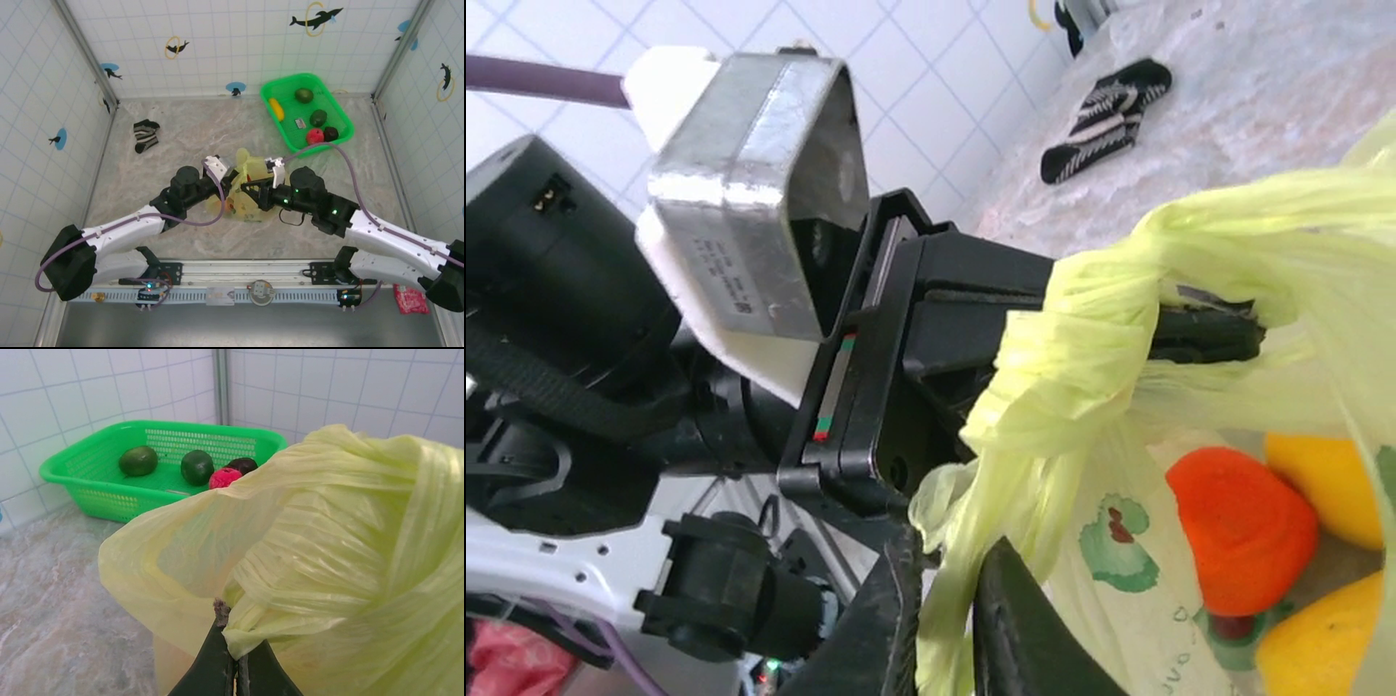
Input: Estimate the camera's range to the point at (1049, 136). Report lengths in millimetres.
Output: 667
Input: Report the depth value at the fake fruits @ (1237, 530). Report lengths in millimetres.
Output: 258
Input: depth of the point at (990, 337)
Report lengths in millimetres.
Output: 131
